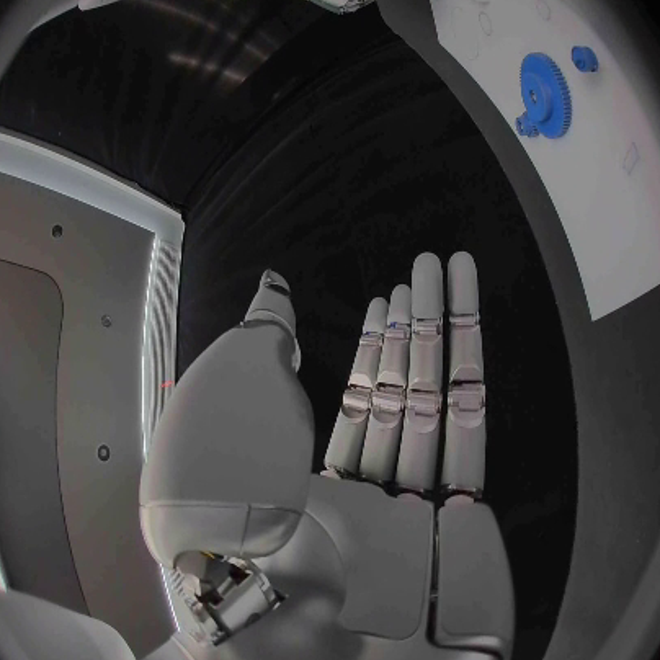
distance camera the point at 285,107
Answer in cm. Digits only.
99.2

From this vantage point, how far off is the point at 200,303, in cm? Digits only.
111.9

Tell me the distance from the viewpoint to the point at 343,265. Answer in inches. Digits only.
26.7

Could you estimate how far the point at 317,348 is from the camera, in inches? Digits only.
26.9

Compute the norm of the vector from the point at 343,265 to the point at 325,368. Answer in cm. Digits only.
25.8

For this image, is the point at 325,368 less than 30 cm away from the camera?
Nope

